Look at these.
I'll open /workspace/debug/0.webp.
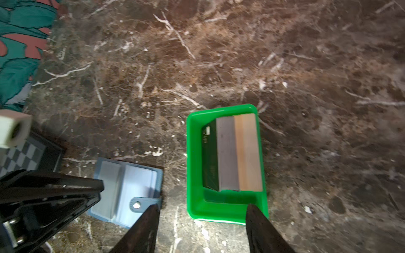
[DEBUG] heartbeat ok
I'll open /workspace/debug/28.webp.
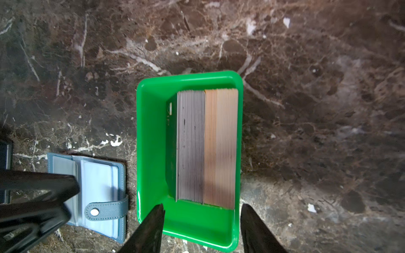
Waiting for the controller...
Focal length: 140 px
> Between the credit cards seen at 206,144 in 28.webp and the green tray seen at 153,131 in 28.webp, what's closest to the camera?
credit cards
